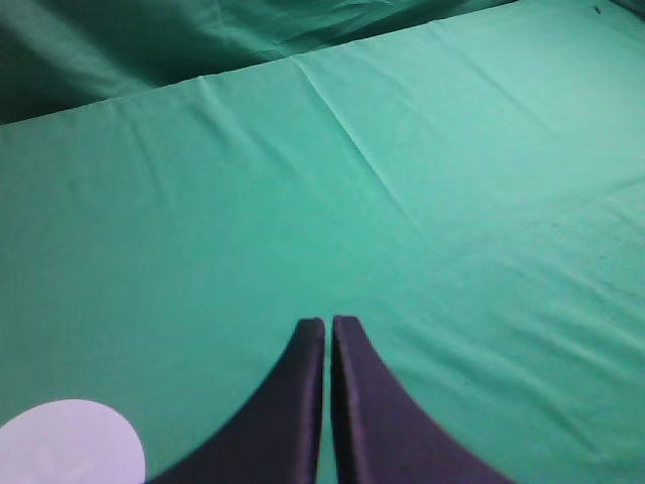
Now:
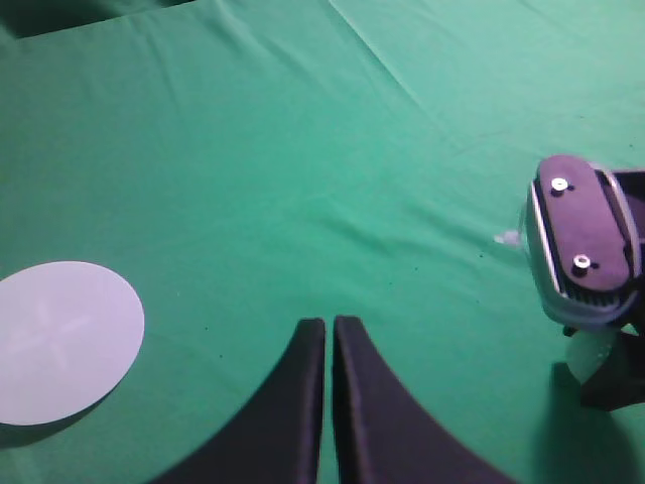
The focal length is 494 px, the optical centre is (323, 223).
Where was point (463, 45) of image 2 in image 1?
[443, 140]
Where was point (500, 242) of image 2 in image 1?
[481, 367]
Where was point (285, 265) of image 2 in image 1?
hidden
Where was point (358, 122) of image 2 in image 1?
[345, 228]
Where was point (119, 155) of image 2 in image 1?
[109, 268]
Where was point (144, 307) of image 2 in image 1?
[141, 449]
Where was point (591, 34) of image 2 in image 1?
[563, 129]
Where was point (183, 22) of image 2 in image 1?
[169, 107]
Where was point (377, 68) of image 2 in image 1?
[362, 164]
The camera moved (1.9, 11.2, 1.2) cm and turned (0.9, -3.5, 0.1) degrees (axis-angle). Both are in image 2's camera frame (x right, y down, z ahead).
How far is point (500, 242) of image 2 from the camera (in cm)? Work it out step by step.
In image 1: (481, 367)
Lens distortion: small
With the camera's turn undone = (481, 367) rotated by (-0.9, 3.5, -0.1) degrees = (516, 378)
Shift in y = 378 - 242 = 136 px
Pixels from centre = 378 - 223 = 155 px
Depth = (focal length · move down - pixels from centre · move ahead) / shift = (494 · 11.2 - 155 · 1.2) / 136 = (5532.8 - 186) / 136 = 5346.8 / 136 = 39.3 cm
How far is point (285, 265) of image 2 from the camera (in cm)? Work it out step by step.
In image 1: hidden, so can't triangulate
Estimated depth ≈ 38.4 cm
